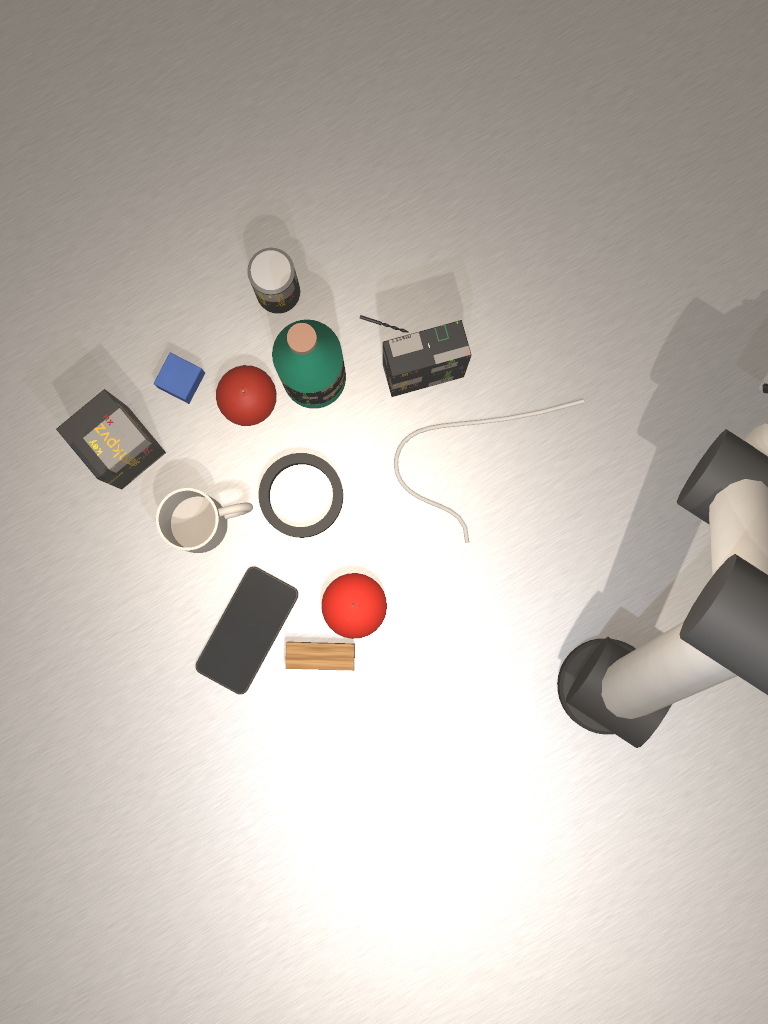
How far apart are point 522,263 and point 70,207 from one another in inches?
21.57

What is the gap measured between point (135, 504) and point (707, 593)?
0.815m

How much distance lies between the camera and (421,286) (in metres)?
2.007

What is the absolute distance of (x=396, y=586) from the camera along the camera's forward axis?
1988mm

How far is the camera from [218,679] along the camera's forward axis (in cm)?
197.4

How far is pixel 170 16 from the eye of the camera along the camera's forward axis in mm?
2025

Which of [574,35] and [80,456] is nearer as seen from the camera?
[80,456]

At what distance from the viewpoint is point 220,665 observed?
197.5cm

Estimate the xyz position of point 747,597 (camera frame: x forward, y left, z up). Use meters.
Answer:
(1.367, -0.297, -0.070)

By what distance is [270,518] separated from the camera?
196.8 centimetres

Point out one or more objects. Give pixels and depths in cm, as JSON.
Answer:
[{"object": "mug", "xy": [195, 520], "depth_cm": 198.8}, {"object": "box", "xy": [111, 440], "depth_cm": 182.6}]

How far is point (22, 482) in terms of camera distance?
199.5cm

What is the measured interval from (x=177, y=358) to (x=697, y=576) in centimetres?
66.7

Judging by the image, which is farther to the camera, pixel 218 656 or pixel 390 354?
pixel 218 656

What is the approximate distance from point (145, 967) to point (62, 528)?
526 millimetres

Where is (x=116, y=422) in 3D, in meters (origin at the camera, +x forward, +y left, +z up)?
(1.827, 0.292, 0.098)

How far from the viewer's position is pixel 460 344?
1.821 m

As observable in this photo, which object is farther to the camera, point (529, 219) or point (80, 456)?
point (529, 219)
